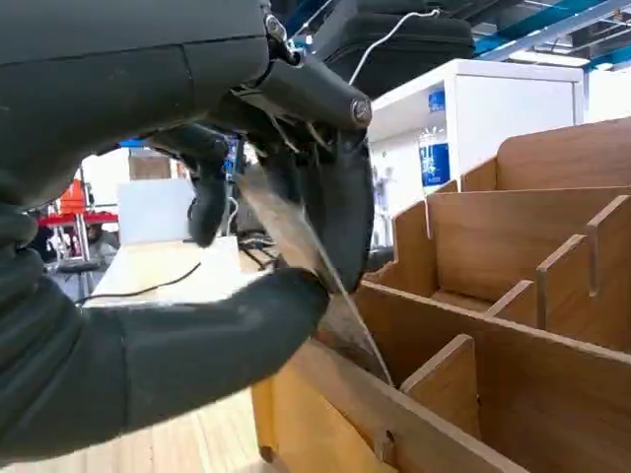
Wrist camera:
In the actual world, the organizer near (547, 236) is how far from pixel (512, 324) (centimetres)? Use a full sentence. Measured point to point, the organizer near (547, 236) and pixel (512, 324) are 8 centimetres apart.
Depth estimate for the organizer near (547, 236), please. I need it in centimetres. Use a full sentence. Seen from the camera, the organizer near (547, 236) lies at a depth of 15 centimetres.
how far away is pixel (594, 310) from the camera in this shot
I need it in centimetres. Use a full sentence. The distance from the camera to pixel (594, 310) is 12 centimetres.
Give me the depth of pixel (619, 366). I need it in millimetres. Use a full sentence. The distance between the lens and pixel (619, 366) is 74 millimetres.
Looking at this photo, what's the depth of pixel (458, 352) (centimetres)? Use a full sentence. Pixel (458, 352) lies at roughly 10 centimetres from the camera.
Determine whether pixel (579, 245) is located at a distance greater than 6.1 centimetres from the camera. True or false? true
